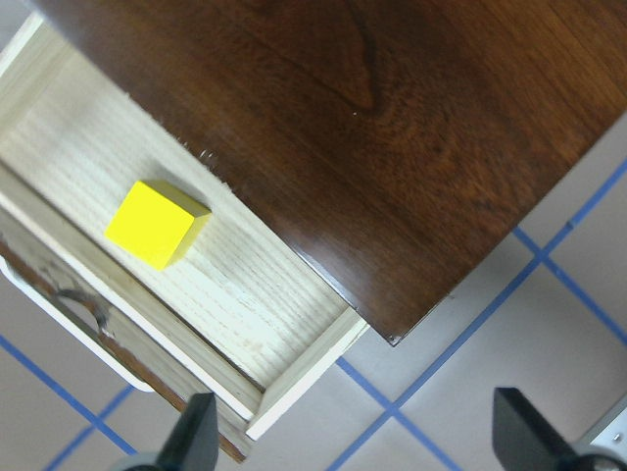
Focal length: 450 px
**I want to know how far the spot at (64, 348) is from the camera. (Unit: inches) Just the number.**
20

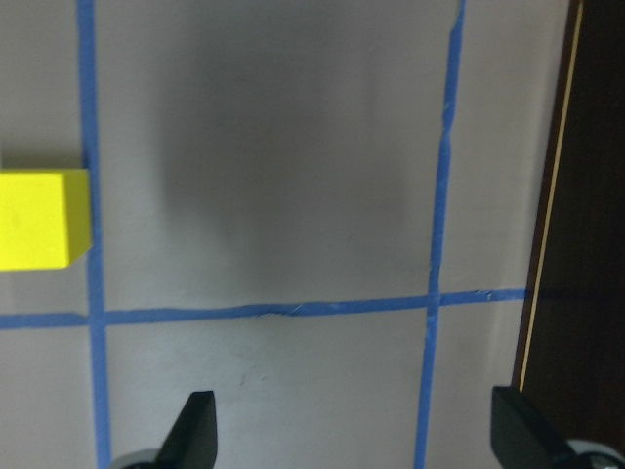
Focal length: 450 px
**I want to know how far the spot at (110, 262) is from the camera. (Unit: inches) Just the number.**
12

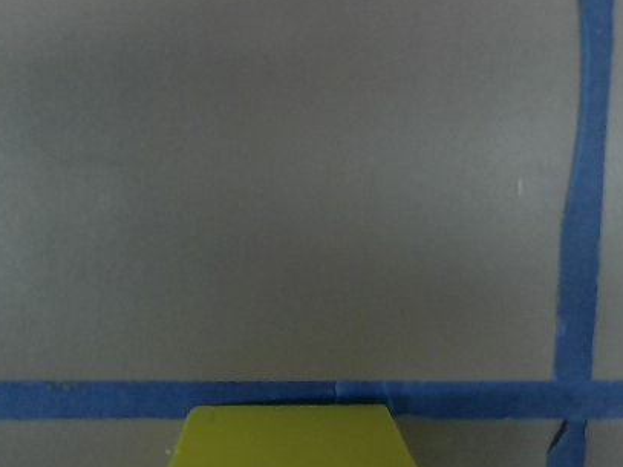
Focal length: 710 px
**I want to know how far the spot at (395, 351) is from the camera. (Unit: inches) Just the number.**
7

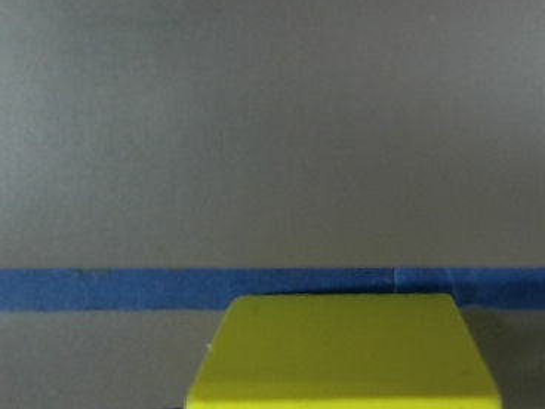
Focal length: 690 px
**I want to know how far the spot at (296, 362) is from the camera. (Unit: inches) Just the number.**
5

